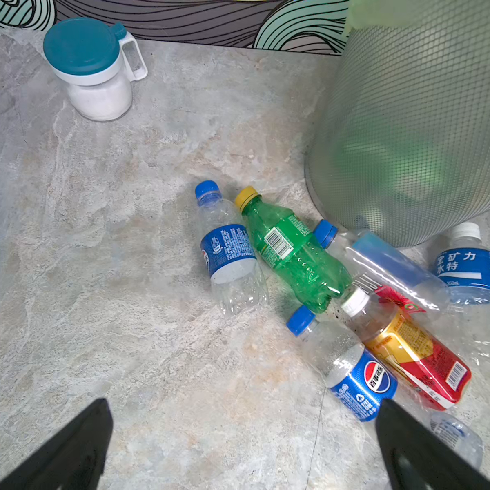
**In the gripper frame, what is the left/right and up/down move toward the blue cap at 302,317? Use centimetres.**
In gripper coordinates, pointing the fingers straight at the blue cap at 302,317 calls for a shift of 6.5 cm to the right and 10.2 cm down.

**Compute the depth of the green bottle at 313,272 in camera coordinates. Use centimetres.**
I'd estimate 29.6 cm.

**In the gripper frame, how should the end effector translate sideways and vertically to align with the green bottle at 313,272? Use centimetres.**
In the gripper's own frame, pointing the fingers straight at the green bottle at 313,272 calls for a shift of 7.8 cm to the right and 6.4 cm down.

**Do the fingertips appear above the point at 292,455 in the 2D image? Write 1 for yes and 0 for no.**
1.

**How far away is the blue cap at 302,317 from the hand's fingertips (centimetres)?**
Looks like 20.9 cm.

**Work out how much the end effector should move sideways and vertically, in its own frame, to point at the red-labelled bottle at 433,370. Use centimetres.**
It's 18.8 cm to the right and 13.0 cm down.

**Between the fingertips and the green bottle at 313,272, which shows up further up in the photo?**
The green bottle at 313,272 is further up in the photo.

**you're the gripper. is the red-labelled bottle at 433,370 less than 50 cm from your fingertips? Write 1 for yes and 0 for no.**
1

